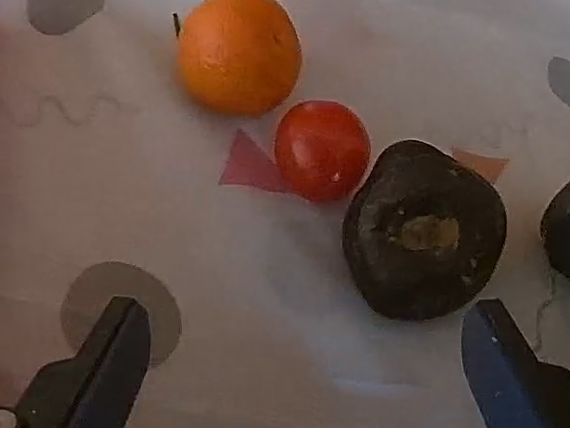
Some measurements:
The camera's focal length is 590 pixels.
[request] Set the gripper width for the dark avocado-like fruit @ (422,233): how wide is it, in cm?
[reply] 4.4 cm.
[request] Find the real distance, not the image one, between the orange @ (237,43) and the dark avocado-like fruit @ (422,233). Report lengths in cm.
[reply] 7.5 cm.
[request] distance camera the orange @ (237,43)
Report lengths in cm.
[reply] 16.8 cm.
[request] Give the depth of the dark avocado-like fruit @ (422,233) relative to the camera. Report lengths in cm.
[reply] 15.5 cm.
